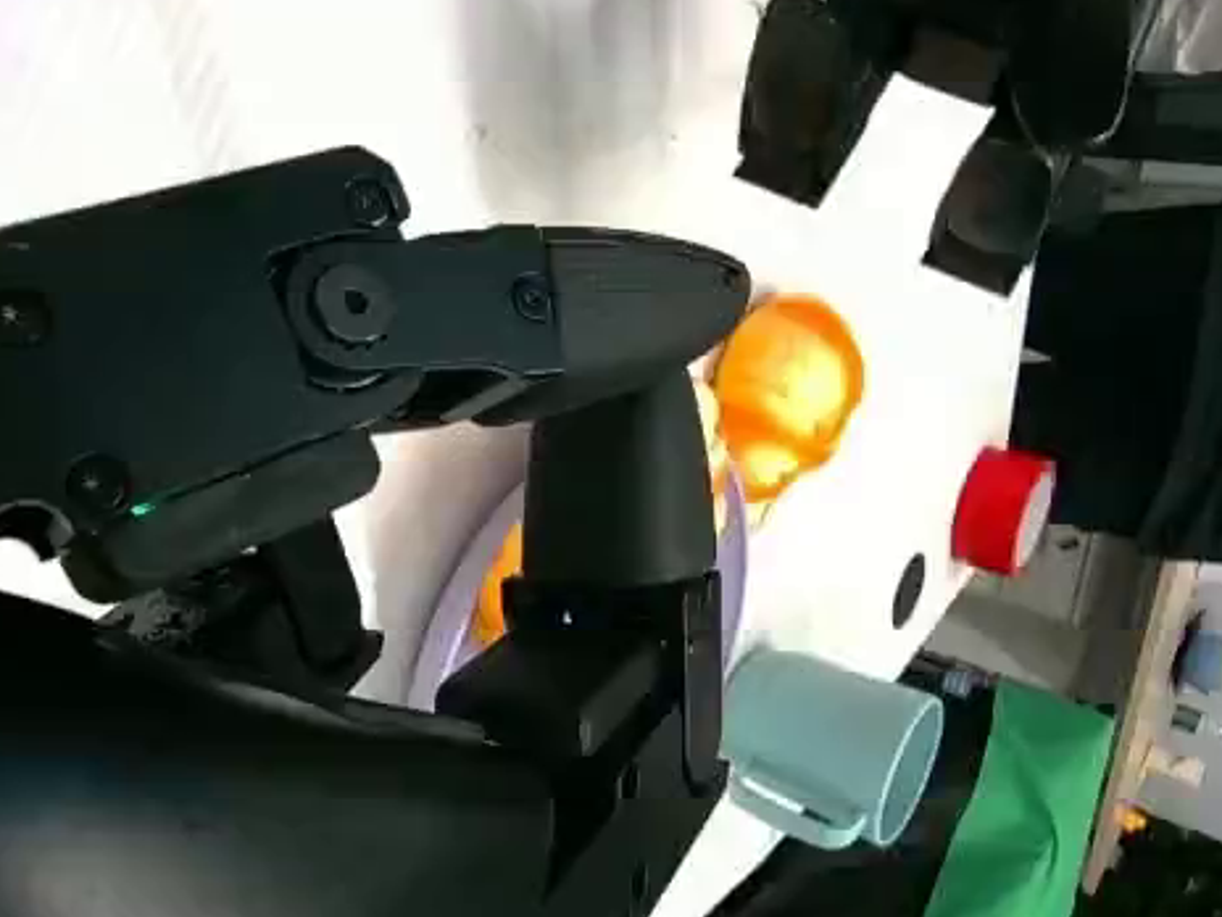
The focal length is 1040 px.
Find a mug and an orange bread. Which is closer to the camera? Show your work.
Mug: at (830, 752), depth ~ 50.1 cm
Orange bread: at (778, 386), depth ~ 42.9 cm
Comparison: 42.9 < 50.1
Closer to the camera: orange bread
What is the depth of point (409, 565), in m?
0.317
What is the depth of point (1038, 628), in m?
2.274
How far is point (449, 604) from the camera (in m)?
0.311
